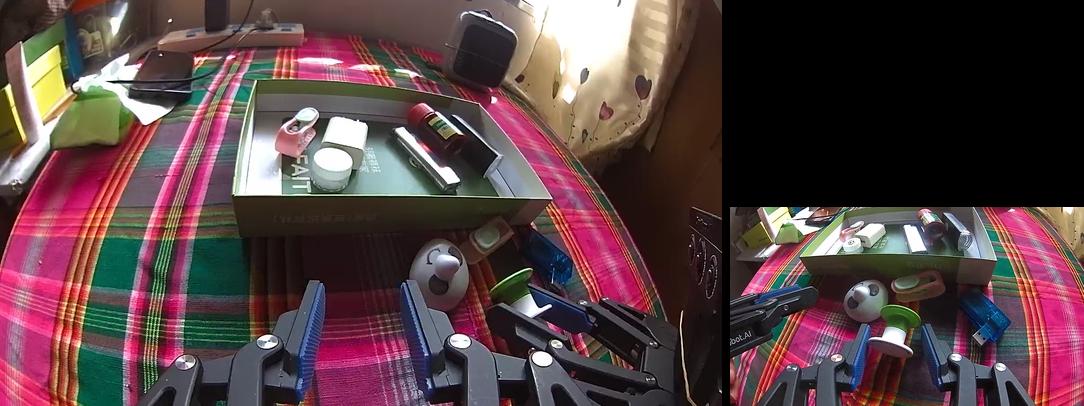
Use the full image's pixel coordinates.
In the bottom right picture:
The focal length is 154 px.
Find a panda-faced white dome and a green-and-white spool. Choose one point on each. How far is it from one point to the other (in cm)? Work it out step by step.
Panda-faced white dome: at (866, 301), depth ≈ 13.9 cm
Green-and-white spool: at (895, 332), depth ≈ 10.7 cm
Difference across the image ≈ 3.3 cm
Depth difference = 13.9 − 10.7 = 3.2 cm
Total distance = √(difference across the image² + depth difference²) = √(3.3² + 3.2²) = 4.6 cm
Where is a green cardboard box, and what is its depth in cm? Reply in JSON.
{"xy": [885, 266], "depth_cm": 15.8}
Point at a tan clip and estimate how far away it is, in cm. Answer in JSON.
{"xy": [918, 288], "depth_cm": 13.5}
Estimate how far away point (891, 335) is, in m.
0.105
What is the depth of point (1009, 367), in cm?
8.8
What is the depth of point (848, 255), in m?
0.159
